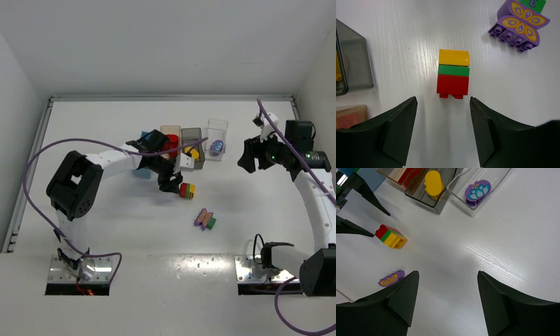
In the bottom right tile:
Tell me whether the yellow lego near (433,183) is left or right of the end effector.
Should be left.
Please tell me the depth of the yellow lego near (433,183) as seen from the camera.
It's 12.9 inches away.
